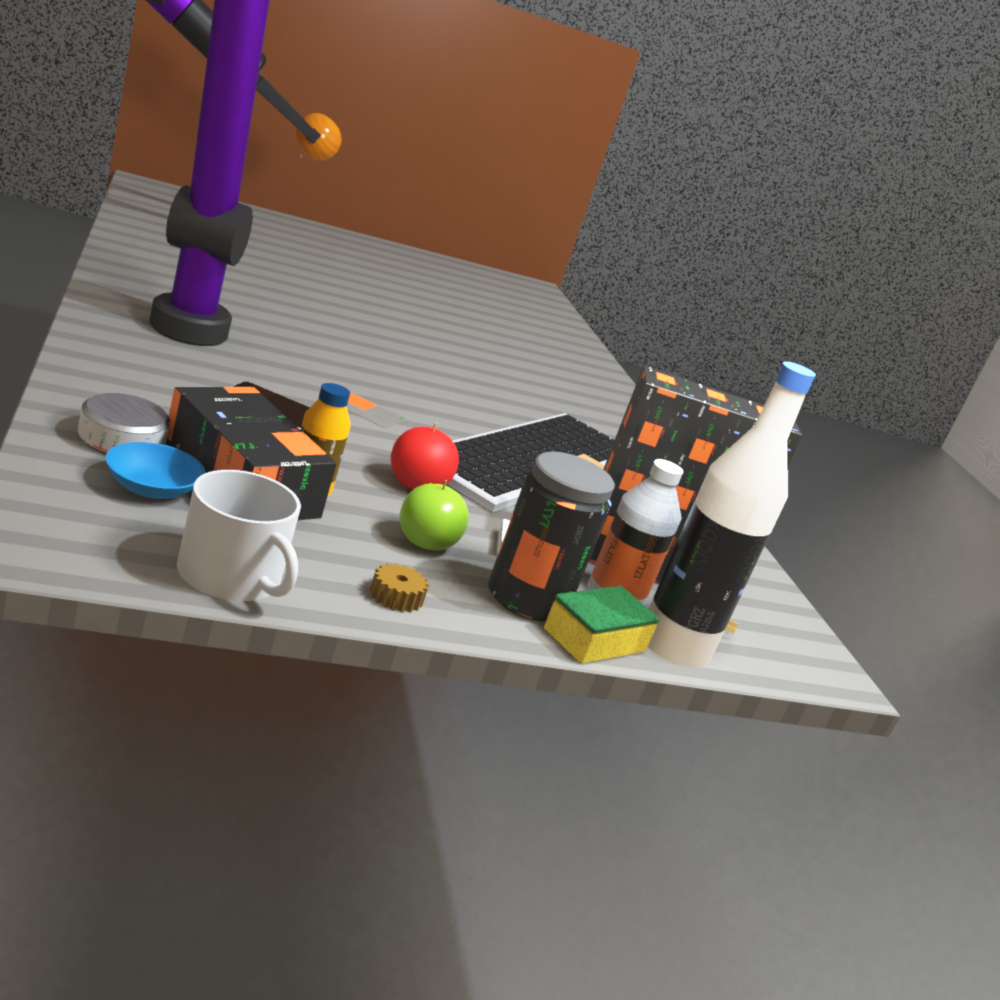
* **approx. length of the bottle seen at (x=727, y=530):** 30.5 cm
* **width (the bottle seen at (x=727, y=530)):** 7.4 cm
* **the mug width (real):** 9.4 cm
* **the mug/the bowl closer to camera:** the mug
